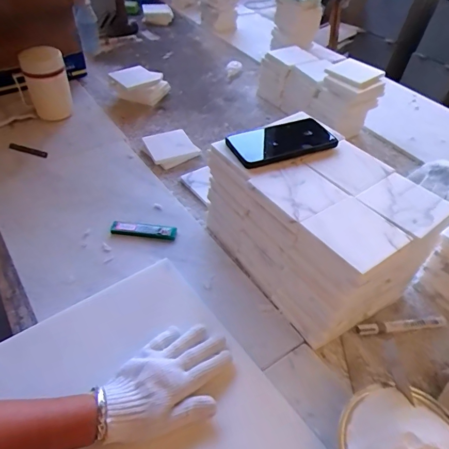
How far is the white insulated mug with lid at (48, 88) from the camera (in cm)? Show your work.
Edge pixels: (37, 46), (58, 120)
Actual span ≈ 18.1 cm
Span in the image = √((58 − 37)² + (120 − 46)²) = 77 px
Focal length ≈ 380 px
Distance = focal length × actual span ÷ span in the image = 380 × 18.1 ÷ 77 = 89.3 cm
